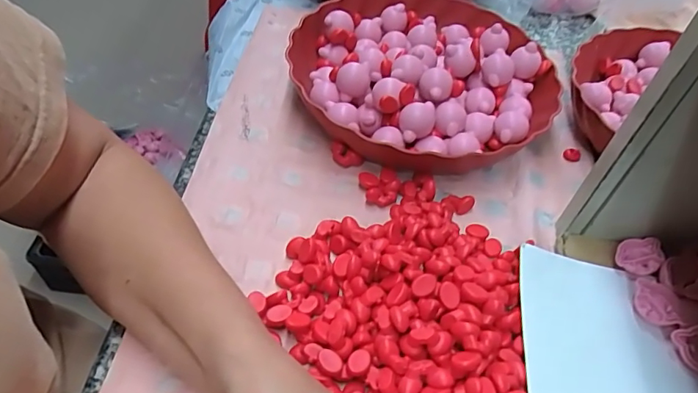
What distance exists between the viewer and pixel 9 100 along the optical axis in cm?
24.3

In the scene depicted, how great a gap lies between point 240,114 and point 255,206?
109mm

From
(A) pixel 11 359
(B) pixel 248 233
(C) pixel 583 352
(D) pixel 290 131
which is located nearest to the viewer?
(A) pixel 11 359

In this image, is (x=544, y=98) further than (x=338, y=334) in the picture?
Yes

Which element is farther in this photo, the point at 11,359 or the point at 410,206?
the point at 410,206

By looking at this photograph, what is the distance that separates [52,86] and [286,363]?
0.199 metres

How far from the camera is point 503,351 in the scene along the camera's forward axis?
1.036 feet

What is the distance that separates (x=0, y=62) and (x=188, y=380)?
0.650 feet

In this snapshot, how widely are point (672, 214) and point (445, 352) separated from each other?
0.190 metres

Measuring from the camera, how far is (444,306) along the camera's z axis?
31.5 centimetres

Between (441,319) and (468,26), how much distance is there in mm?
341

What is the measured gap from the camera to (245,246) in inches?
14.32

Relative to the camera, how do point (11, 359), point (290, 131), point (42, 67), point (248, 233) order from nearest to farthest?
point (11, 359) → point (42, 67) → point (248, 233) → point (290, 131)

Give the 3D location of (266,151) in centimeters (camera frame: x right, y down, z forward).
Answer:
(-7.2, -3.9, 43.1)

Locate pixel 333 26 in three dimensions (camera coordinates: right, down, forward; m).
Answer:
(-0.015, -0.162, 0.480)

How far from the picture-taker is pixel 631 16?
624 millimetres

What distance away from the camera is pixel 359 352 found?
0.989ft

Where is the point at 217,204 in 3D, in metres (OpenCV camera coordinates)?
(-0.103, 0.006, 0.387)

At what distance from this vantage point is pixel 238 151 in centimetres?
42.6

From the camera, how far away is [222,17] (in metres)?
0.566

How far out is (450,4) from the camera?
0.532 meters

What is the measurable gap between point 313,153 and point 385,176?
7.0cm
